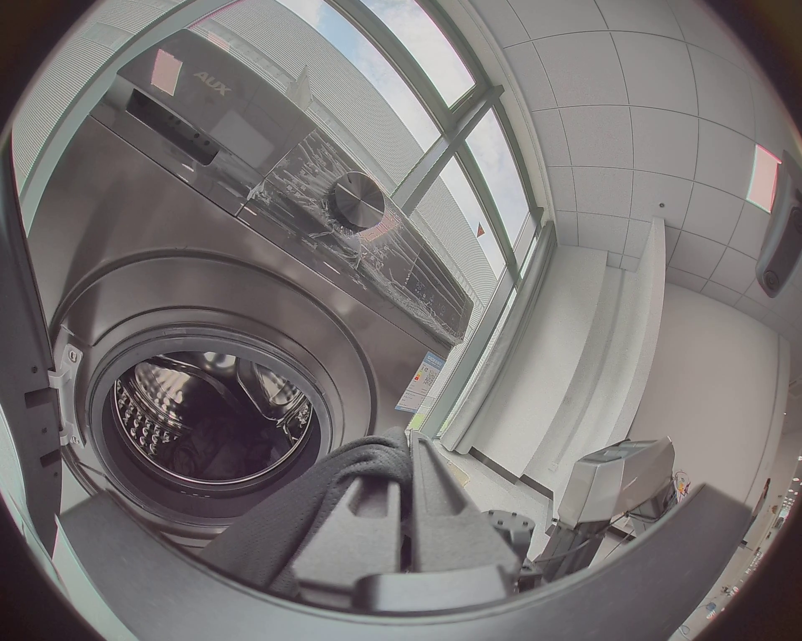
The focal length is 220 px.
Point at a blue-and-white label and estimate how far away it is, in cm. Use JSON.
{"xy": [419, 388], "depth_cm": 36.8}
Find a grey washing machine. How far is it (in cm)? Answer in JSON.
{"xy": [249, 312], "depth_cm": 18.3}
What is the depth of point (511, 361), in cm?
224.8
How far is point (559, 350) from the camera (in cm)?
202.9
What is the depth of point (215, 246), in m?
0.142
